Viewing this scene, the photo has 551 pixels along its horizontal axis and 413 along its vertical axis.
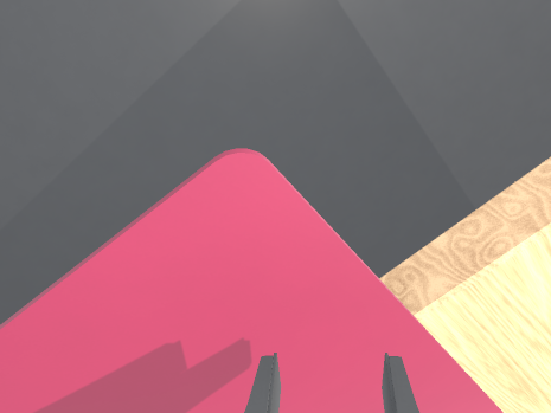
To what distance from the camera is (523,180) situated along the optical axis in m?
0.167

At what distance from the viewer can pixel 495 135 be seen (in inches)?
47.05

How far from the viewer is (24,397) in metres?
0.142

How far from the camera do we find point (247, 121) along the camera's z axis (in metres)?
1.035

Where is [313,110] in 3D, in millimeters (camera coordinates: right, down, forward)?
(91, -226, 1050)

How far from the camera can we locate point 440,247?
0.573ft

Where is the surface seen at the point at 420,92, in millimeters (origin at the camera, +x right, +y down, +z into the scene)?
(356, -279, 1075)

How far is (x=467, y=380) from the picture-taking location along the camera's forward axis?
0.196 metres

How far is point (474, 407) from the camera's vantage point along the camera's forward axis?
0.213 metres

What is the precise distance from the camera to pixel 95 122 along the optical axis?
0.973 meters

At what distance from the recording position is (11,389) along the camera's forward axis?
139 millimetres

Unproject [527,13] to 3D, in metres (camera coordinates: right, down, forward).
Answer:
(0.589, -0.450, 1.008)
